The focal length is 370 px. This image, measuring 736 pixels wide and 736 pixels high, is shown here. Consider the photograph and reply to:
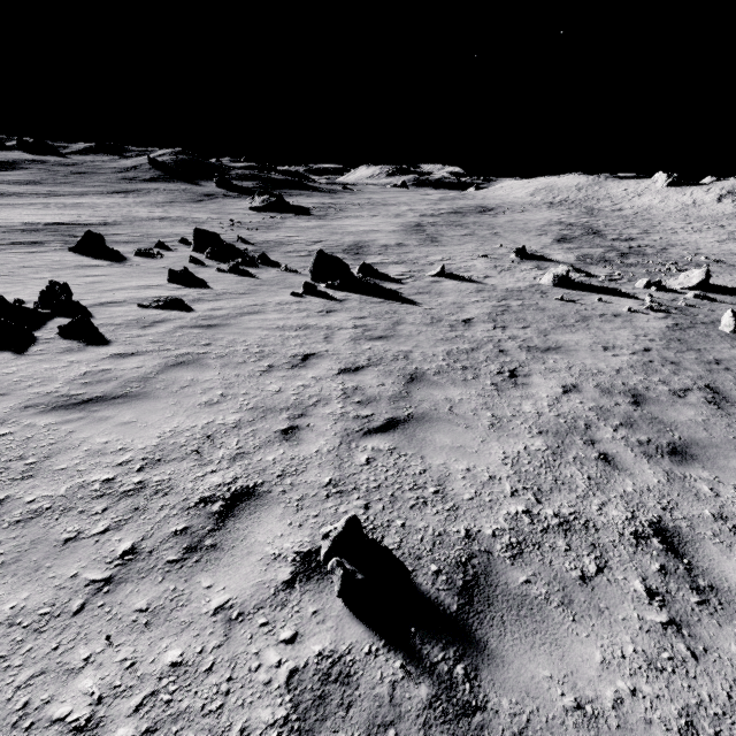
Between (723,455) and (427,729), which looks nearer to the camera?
(427,729)

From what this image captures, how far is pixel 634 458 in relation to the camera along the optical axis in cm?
489

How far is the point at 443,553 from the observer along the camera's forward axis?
3088 millimetres

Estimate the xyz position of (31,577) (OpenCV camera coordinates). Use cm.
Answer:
(-235, 147, 257)

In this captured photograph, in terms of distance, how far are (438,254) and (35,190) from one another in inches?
2761

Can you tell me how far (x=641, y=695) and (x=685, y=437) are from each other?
470 centimetres

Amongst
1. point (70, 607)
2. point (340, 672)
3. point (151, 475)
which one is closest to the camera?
point (340, 672)

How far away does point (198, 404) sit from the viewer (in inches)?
204

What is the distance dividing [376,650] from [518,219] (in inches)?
2128

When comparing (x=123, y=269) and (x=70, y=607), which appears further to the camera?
(x=123, y=269)

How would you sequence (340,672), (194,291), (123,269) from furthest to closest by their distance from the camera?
1. (123,269)
2. (194,291)
3. (340,672)

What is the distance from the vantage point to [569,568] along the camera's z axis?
3.09m

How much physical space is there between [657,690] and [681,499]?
260 cm

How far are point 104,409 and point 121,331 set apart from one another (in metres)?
3.88

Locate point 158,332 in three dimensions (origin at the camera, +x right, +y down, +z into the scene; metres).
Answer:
(-4.58, -0.77, 8.04)

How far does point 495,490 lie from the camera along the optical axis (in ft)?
13.0

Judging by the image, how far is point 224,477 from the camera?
3.72 m

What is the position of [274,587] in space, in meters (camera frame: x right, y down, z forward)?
(-0.68, 1.58, 2.65)

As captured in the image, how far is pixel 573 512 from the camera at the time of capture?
3.76 meters

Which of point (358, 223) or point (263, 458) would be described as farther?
point (358, 223)

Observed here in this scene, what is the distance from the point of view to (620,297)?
50.8 ft

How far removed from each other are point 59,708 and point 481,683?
7.57ft

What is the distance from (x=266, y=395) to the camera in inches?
220
